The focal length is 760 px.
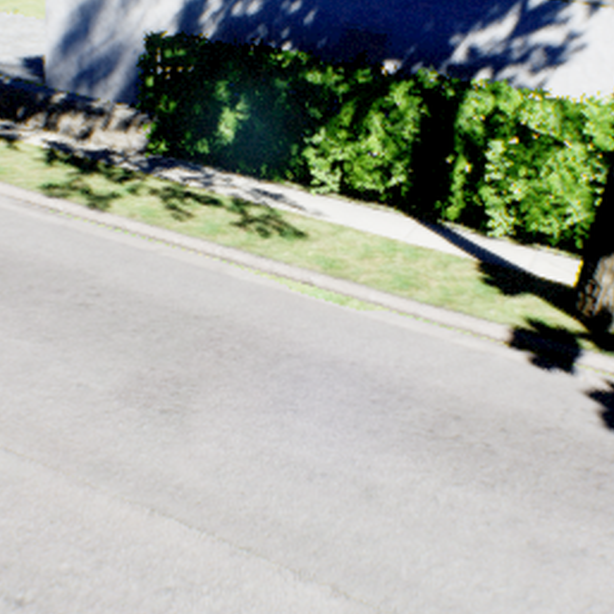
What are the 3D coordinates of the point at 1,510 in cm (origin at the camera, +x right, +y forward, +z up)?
(-207, 521, -135)

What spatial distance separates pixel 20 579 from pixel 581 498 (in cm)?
424

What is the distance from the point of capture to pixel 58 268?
28.7 ft

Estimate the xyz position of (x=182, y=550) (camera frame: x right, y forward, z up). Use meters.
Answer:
(-0.83, 5.14, -1.59)

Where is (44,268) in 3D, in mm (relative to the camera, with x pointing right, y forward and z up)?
(-3031, 8680, 463)

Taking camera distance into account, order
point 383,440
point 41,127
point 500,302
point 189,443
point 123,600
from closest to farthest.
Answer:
point 123,600 < point 189,443 < point 383,440 < point 500,302 < point 41,127

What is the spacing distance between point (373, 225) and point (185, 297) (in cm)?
385

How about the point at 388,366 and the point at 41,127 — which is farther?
the point at 41,127

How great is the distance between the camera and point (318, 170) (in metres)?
12.5

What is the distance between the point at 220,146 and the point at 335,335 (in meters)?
5.77

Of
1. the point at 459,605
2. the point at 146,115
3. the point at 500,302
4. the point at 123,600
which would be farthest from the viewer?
the point at 146,115

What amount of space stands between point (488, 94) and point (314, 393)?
635 centimetres

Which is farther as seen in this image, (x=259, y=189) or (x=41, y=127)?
(x=41, y=127)

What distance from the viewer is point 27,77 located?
18160mm

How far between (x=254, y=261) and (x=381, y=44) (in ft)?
55.5

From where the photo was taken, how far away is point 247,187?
12.2 m

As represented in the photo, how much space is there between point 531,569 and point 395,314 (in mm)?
3925

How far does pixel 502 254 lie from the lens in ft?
36.2

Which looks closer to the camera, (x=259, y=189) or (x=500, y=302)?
(x=500, y=302)

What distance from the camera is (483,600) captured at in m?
5.16

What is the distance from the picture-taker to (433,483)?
618 centimetres

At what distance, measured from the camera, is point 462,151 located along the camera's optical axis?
11.6 meters

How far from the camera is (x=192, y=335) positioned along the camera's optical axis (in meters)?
7.77
